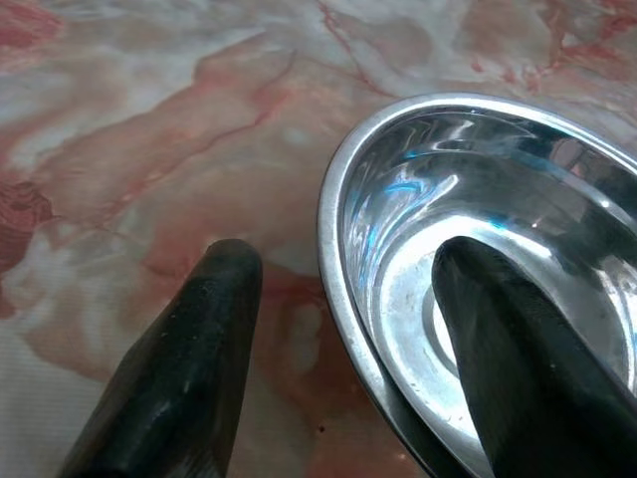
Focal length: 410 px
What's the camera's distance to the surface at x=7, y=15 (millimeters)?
192 millimeters
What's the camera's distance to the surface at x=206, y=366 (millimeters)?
58 millimeters
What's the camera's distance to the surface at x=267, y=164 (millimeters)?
174 millimeters
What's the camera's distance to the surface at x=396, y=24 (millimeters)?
277 millimeters
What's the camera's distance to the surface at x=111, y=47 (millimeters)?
196 millimeters
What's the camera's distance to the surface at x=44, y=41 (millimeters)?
188 millimeters
